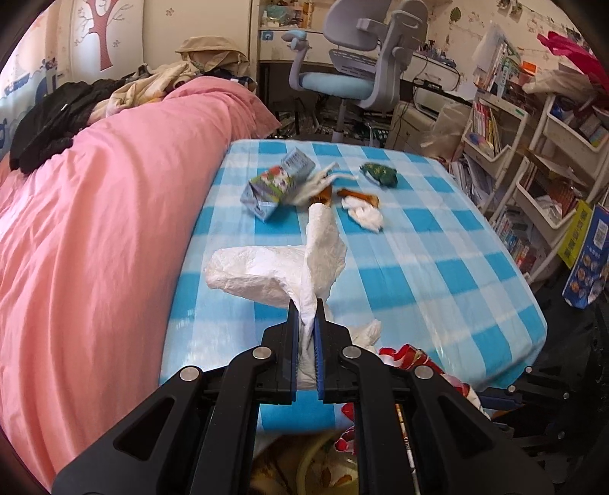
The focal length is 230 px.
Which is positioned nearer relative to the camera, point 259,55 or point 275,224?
point 275,224

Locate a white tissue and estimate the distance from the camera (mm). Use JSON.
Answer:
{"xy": [289, 267], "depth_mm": 132}

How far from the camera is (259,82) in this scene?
109.4 cm

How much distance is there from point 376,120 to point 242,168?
1.46 m

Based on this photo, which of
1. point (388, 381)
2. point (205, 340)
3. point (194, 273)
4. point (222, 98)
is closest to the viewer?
point (388, 381)

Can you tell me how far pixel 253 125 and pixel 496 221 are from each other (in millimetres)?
1005

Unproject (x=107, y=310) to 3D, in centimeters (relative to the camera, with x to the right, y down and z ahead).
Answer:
(-16.7, 5.3, 14.4)

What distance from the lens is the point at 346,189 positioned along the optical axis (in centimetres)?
34.9

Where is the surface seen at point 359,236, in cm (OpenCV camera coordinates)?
(7.3, -1.5, 29.6)

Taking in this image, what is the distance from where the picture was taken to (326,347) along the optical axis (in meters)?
0.08

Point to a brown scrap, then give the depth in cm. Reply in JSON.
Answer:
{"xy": [360, 196], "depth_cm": 33.8}

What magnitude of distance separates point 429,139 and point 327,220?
1105 mm

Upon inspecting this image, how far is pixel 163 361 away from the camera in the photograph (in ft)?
0.53

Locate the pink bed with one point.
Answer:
(95,229)

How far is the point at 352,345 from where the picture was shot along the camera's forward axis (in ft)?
0.28

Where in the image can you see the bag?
(404, 356)

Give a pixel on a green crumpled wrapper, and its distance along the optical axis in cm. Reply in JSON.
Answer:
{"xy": [381, 173], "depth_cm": 38.0}

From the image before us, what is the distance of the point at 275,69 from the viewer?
1350mm

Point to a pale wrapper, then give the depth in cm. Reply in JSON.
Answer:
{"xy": [324, 183], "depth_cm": 32.7}

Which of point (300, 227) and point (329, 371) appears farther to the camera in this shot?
point (300, 227)

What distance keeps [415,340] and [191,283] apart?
23.2 cm

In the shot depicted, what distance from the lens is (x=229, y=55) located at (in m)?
0.77

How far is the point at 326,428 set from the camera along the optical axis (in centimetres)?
14.6
